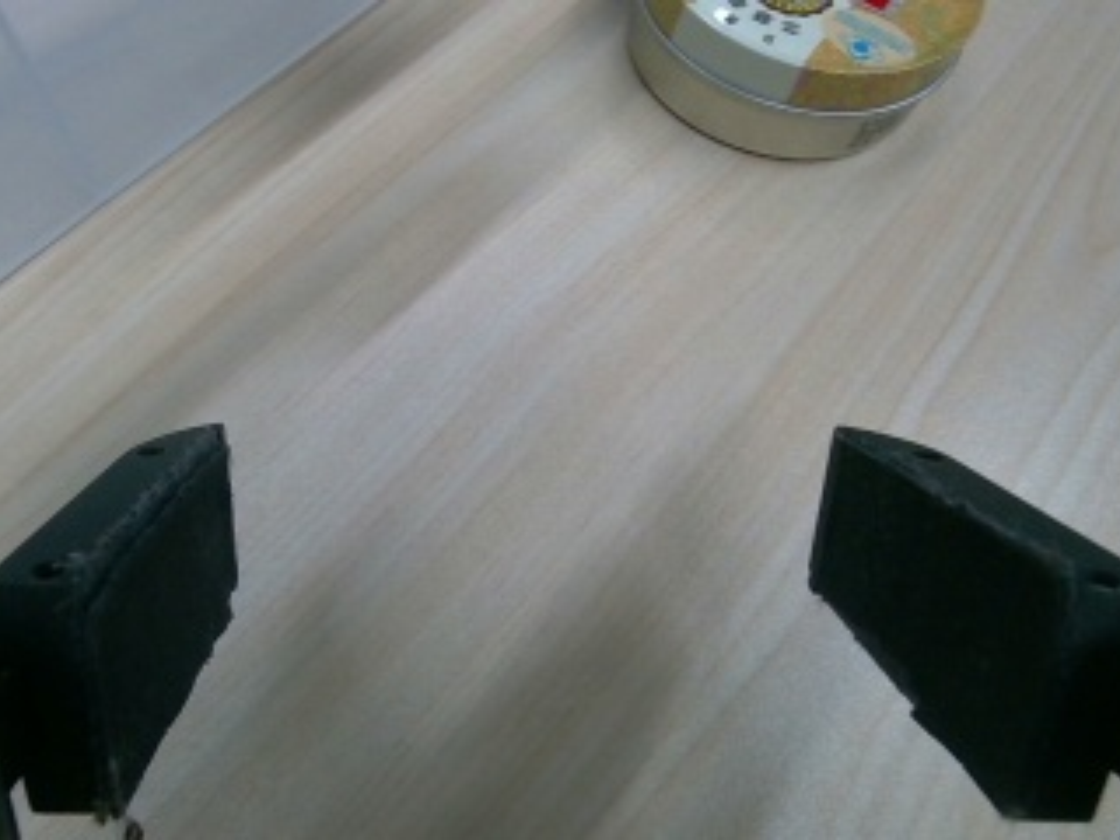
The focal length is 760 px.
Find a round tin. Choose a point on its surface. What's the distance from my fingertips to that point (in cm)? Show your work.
Where the fingertips would meet: at (523, 470), depth ≈ 11.4 cm
Round tin: at (796, 78), depth ≈ 14.6 cm
Ahead = object depth - fingertip depth = 14.6 - 11.4 = 3.2 cm
Right of the fingertips ≈ 5.5 cm
Down from the fingertips ≈ -7.3 cm
Straight-line distance = √(ahead² + right² + down²) = √(3.2² + 5.5² + (-7.3)²) = 9.7 cm
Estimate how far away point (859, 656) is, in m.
0.126
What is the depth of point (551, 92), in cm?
17.1
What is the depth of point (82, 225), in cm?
15.2
